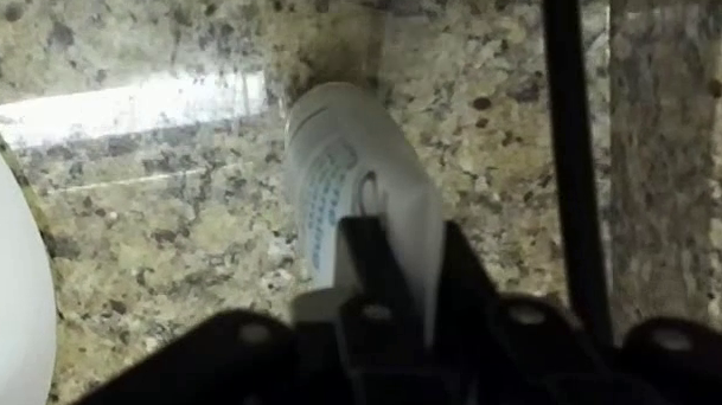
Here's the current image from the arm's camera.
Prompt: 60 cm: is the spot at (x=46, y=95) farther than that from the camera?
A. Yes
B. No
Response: B

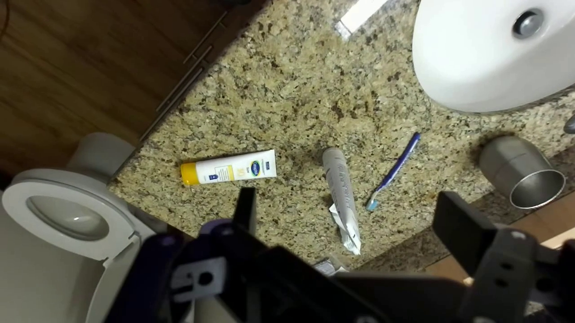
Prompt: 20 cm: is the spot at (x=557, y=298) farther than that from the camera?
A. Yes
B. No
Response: B

